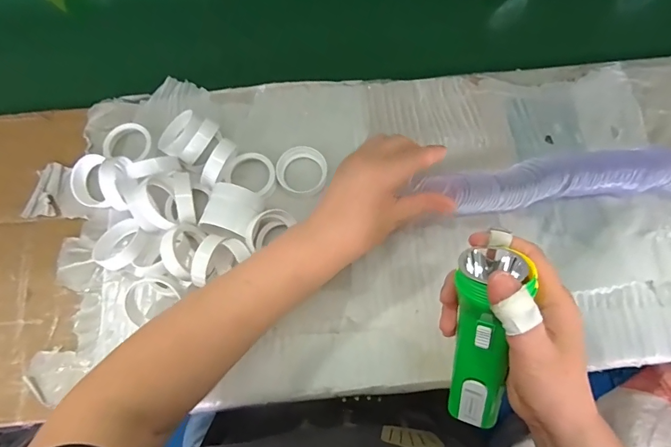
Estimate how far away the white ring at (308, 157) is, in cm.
42.9
